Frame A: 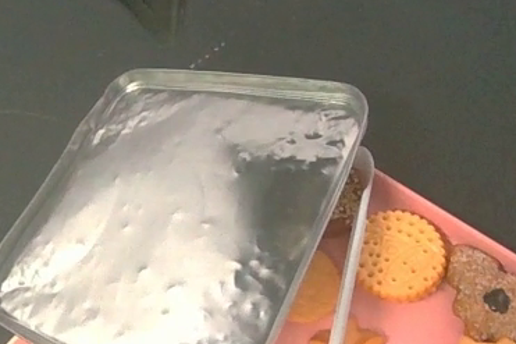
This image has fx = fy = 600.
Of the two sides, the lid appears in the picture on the left.
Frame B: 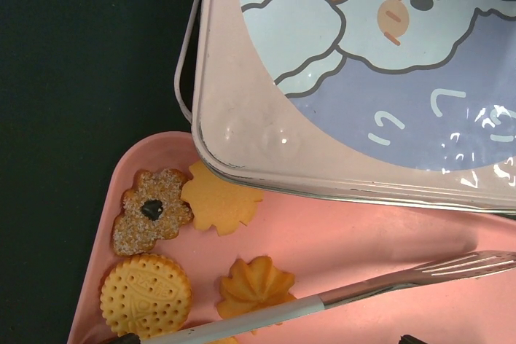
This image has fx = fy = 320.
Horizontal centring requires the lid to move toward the left.
